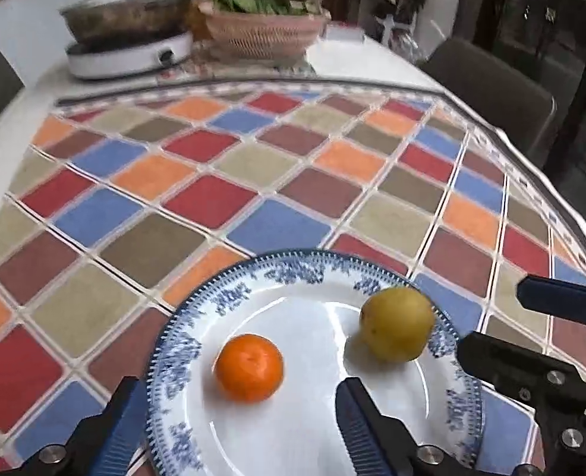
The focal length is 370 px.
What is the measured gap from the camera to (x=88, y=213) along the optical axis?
1.006 ft

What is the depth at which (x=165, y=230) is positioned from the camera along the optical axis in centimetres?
29.9

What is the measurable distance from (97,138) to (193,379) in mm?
351

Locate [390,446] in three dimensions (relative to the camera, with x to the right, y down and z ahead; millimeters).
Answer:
(26, 51, 79)

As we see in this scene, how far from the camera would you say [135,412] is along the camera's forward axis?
9.8 cm

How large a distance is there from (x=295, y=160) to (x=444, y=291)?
20.7 centimetres

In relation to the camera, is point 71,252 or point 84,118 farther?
point 84,118

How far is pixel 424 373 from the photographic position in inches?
8.96

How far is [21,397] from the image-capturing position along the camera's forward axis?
0.574 ft

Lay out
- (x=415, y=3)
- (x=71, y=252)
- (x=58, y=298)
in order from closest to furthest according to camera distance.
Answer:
(x=58, y=298)
(x=71, y=252)
(x=415, y=3)

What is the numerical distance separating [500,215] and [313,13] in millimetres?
523

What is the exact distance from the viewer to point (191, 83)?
21.61 inches

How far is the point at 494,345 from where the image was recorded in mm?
123

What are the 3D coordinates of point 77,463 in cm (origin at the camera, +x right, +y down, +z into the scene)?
(-5.0, 5.2, 6.3)

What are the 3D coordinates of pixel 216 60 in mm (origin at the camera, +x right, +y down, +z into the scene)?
(-137, -353, 647)

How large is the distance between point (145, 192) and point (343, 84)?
42.8 centimetres

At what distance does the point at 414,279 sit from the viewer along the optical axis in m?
0.294

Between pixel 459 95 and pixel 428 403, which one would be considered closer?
pixel 428 403

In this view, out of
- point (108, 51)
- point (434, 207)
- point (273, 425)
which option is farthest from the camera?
point (108, 51)

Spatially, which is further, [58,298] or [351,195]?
[351,195]

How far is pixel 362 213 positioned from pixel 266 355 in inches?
7.66

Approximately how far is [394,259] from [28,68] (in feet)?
6.188

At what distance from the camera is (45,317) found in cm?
22.2
